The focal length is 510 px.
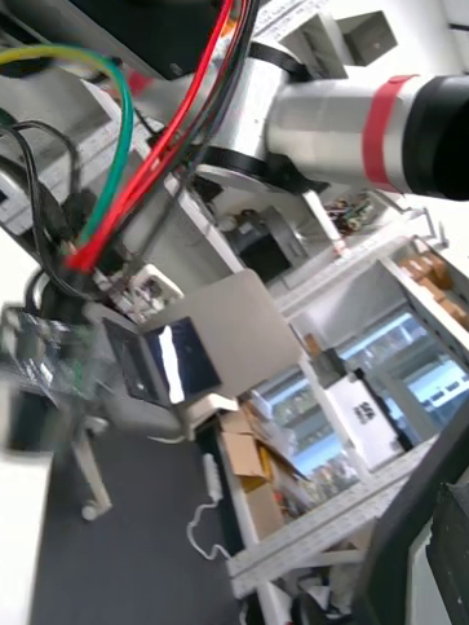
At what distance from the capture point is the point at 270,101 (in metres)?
0.419

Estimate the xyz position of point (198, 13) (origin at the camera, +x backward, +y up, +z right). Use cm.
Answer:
(-20.6, 12.8, -1.5)

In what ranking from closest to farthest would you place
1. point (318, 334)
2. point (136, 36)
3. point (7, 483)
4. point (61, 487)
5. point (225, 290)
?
1. point (136, 36)
2. point (7, 483)
3. point (61, 487)
4. point (225, 290)
5. point (318, 334)

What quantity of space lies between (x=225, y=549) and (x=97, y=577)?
43.88 inches

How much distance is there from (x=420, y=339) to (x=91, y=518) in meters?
2.922

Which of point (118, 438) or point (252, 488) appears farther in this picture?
point (252, 488)

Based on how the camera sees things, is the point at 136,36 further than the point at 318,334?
No

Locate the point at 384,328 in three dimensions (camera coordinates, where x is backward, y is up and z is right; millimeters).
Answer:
(-4024, -116, 1173)

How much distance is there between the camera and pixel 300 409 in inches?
138.55

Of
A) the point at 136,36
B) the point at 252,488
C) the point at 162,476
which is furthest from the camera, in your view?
the point at 252,488

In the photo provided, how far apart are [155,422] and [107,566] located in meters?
0.557

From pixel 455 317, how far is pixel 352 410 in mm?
999

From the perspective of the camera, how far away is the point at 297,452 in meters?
3.436

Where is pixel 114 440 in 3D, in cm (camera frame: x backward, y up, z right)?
(-224.5, -55.6, -52.5)

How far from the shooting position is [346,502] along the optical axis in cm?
298.9

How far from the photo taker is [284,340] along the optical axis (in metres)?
1.841

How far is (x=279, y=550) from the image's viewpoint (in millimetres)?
2897

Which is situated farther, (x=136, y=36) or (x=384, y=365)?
(x=384, y=365)

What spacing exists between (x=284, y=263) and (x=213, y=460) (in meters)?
1.247

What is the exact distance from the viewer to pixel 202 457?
3063mm

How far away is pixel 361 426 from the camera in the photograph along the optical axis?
3.482 meters

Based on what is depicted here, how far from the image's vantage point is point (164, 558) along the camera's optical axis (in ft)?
6.851

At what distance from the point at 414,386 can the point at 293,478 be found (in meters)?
1.184
